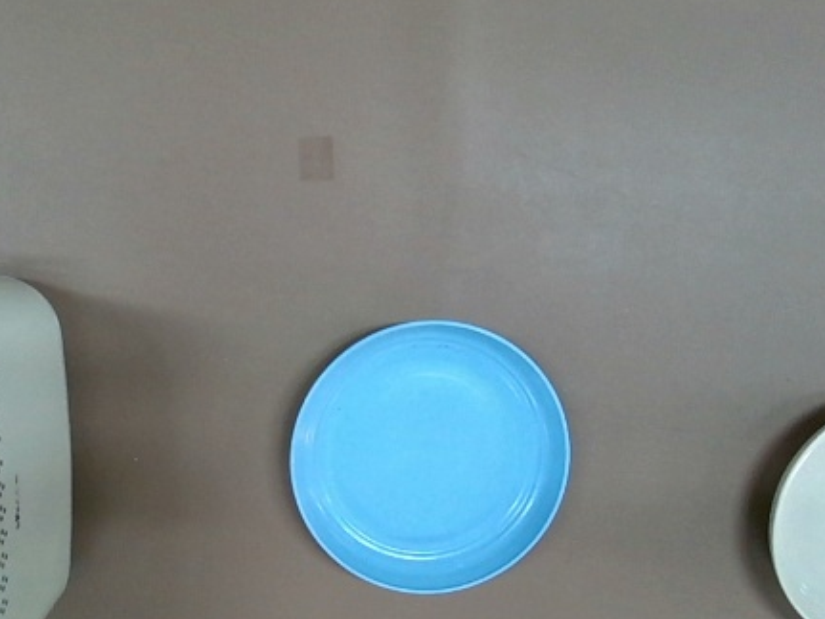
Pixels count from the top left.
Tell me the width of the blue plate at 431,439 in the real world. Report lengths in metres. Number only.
0.199
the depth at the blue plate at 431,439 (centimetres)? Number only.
54.1
